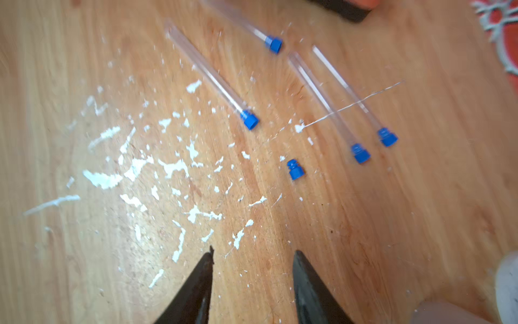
Q: Which direction and how far sideways to align the fingertips with the bare tube at [306, 77]? Answer in a sentence.
A: Taken left-right from the claw, the bare tube at [306, 77] is located 70 mm to the right.
Q: In gripper-forward terms, how far away is the bare tube at [306, 77] from the tips? Answer in a sentence.
A: The axial distance from the jaws to the bare tube at [306, 77] is 203 mm.
Q: For alignment with the bare tube at [306, 77], how much vertical motion in the tool frame does the gripper need? Answer in a sentence.
A: Relative to where the jaws point in the wrist view, the bare tube at [306, 77] is 70 mm up.
Q: Please find the distance between the blue stopper at [295, 169] and the gripper's fingertips. Answer in a sentence.
A: The blue stopper at [295, 169] is located 130 mm from the end effector's fingertips.
